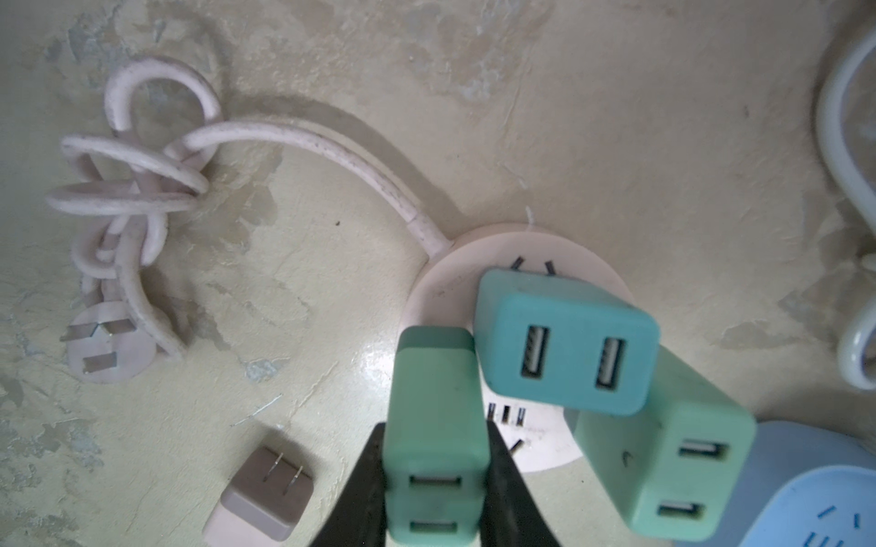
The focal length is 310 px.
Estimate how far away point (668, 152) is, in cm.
13.0
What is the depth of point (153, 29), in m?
0.136
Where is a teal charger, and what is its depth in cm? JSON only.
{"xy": [567, 344], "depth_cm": 7.7}
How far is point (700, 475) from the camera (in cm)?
7.9
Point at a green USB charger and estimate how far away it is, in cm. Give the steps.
Pixel: (667, 456)
Endpoints: (608, 493), (739, 405)
Size in the image = sqrt((739 - 608)^2 + (493 - 405)^2) = 158 px
Real size ≈ 4.3 cm
Depth = focal length * real size / size in the image = 310 * 4.3 / 158 = 8.4 cm
